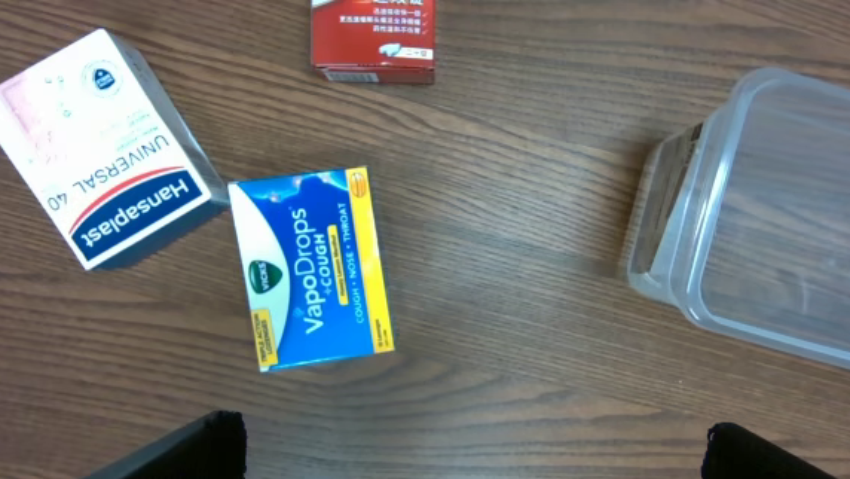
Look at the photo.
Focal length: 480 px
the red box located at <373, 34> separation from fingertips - 253 millimeters.
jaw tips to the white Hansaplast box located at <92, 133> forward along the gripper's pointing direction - 194 millimeters.
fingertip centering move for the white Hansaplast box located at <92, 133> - Left: 206 millimeters and up: 25 millimeters.
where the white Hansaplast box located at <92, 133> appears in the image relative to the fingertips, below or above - Above.
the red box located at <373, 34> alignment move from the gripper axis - Left: 57 millimeters and up: 72 millimeters.
